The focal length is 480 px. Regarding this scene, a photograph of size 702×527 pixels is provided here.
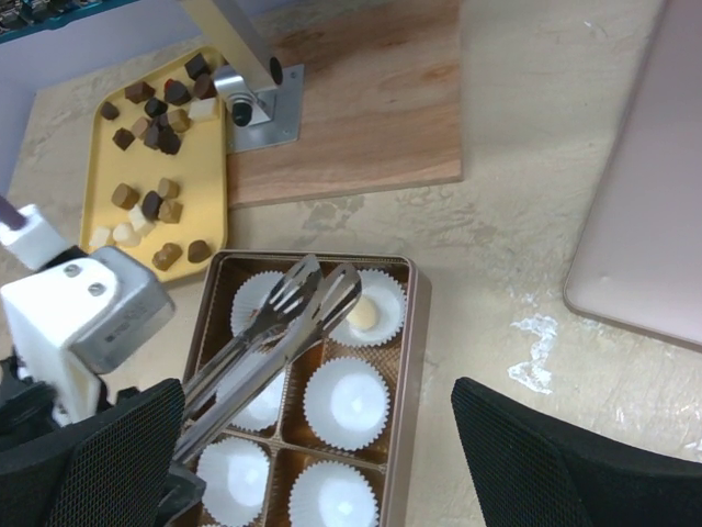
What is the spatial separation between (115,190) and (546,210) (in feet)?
1.585

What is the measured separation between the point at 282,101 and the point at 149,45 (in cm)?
30.0

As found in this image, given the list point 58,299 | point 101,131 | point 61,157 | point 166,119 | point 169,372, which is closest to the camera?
point 58,299

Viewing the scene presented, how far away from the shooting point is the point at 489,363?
15.11 inches

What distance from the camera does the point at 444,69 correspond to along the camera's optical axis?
0.468 meters

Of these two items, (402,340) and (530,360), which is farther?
(402,340)

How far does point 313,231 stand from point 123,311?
312 millimetres

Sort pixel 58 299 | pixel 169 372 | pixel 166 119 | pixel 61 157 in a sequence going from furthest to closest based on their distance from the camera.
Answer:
1. pixel 61 157
2. pixel 166 119
3. pixel 169 372
4. pixel 58 299

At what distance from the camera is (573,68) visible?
0.433 m

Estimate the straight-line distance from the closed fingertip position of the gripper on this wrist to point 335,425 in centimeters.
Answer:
26.5

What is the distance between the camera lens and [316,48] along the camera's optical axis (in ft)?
1.780

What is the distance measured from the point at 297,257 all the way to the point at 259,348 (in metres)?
0.118

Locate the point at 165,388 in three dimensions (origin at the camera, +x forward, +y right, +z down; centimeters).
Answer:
(12.6, -5.1, 3.4)

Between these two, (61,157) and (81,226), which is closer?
(81,226)

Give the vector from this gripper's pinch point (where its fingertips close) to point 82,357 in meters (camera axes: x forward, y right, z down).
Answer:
(0.025, -0.090, -0.003)

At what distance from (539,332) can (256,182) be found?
31.9 centimetres

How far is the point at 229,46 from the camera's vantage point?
0.426 meters

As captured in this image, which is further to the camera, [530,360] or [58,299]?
[530,360]

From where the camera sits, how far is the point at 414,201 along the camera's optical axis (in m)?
0.452

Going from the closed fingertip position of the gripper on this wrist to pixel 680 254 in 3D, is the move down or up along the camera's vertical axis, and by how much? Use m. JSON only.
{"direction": "up", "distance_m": 0.044}

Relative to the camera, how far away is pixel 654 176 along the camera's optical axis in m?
0.374

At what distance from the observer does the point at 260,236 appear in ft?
1.662

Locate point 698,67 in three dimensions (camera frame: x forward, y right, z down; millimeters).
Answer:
(386, 272, -153)

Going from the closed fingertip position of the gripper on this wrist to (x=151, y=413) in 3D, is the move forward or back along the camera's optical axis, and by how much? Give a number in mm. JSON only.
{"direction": "back", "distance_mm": 32}

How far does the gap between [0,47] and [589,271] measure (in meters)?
0.843

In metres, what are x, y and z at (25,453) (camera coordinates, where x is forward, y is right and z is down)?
(0.079, -0.057, 0.033)

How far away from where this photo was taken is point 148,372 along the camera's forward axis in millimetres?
509
